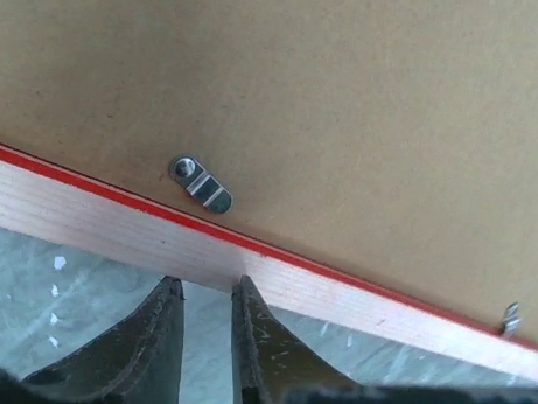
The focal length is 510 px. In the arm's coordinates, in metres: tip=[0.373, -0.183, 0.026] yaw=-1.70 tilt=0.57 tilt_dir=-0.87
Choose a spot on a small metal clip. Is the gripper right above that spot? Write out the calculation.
Small metal clip: at (188, 172)
Where the gripper would land: (206, 279)
Gap right in the picture ≈ -0.004 m
Gap up in the picture ≈ 0.034 m
Picture right, in the arm's axes = (cos(yaw), sin(yaw)) = (cos(-1.70), sin(-1.70)) = (-0.129, -0.992)
Picture up, in the arm's axes = (-sin(yaw), cos(yaw)) = (0.992, -0.129)
Move = gap right · picture right + gap up · picture up = -0.004 · (-0.129, -0.992) + 0.034 · (0.992, -0.129) = (0.034, 0.000) m
Target = tip + move = (0.373, -0.183) + (0.034, 0.000) = (0.407, -0.183) m
Length of the move = √(0.034² + 0.000²) = 0.034 m
Lined up (within 0.02 m)? 0.034 ≥ 0.02, so no
